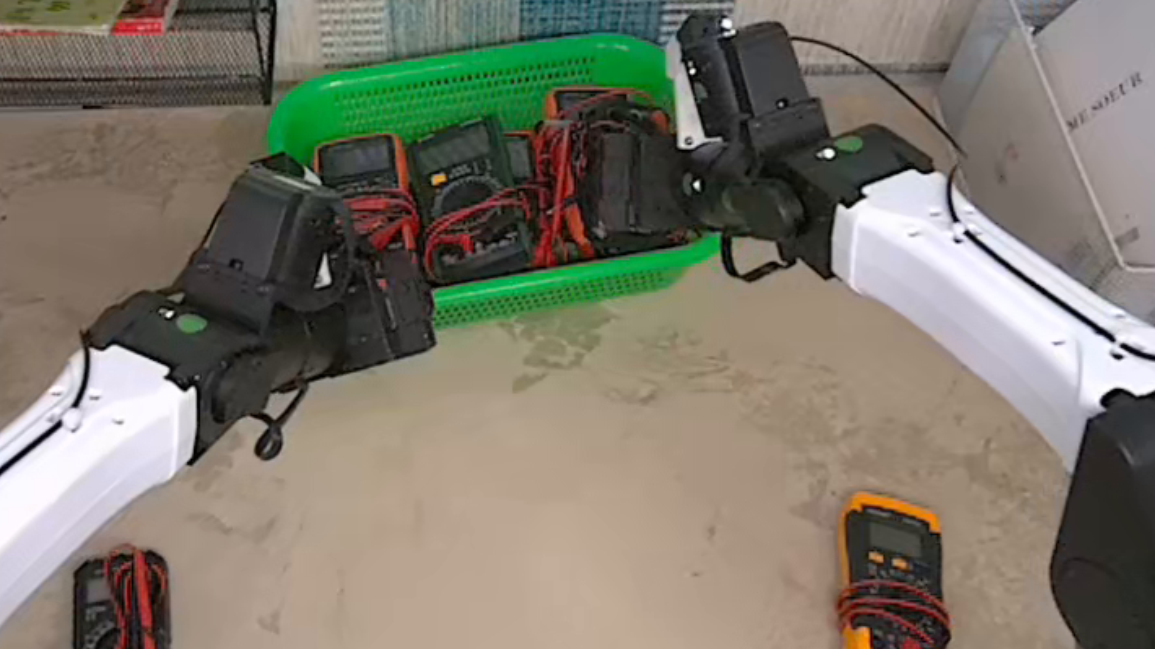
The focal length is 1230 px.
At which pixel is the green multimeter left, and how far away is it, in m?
(474, 228), 0.999 m
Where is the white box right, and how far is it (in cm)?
(1144, 67), 95.5 cm
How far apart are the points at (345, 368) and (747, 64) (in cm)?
30.7
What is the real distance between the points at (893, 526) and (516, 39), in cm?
57.6
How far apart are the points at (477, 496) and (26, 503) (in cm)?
50.5
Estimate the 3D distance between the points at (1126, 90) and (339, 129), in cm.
64.7
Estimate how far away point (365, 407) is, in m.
1.008
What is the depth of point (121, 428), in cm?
55.6
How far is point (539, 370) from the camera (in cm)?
103.2
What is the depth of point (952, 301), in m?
0.592
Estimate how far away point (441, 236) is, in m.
1.005
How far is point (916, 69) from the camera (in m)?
1.268
